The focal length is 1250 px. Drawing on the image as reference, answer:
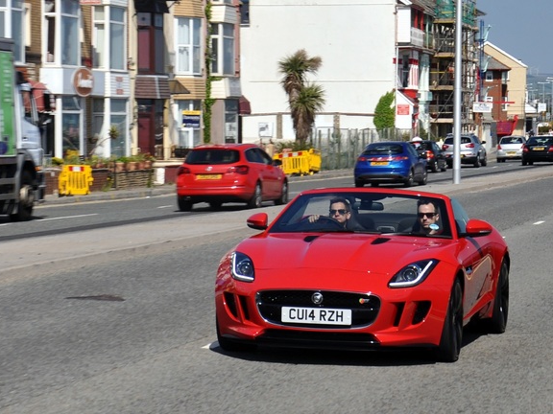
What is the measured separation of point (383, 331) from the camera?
8.39 m

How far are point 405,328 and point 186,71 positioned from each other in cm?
5105

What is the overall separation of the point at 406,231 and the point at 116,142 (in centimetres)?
4164

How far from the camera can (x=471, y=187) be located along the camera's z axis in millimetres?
37282

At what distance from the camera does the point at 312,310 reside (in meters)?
8.46

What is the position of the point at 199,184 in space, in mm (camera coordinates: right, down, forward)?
(-1823, -532, 29495)

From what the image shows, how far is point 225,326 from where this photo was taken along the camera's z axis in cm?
882

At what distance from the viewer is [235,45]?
63293mm

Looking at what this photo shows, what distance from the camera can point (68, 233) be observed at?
67.3ft

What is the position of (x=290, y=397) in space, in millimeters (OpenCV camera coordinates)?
(85, 1160, 7609)

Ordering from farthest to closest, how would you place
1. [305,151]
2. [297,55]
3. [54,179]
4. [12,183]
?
[297,55], [305,151], [54,179], [12,183]

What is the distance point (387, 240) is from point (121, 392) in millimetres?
2479

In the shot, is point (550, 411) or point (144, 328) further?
point (144, 328)

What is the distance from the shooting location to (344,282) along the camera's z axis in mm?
8451

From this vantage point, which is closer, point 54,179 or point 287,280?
point 287,280

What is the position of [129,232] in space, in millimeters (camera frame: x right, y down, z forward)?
(-2364, 408, 20060)

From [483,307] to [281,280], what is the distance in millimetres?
2240

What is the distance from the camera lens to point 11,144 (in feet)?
84.9

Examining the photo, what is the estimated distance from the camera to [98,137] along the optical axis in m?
49.8

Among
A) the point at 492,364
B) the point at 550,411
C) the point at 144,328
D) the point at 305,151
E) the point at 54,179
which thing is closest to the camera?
the point at 550,411

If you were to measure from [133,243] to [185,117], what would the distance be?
103 feet

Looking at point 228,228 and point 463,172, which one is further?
point 463,172

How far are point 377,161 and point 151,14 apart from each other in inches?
657
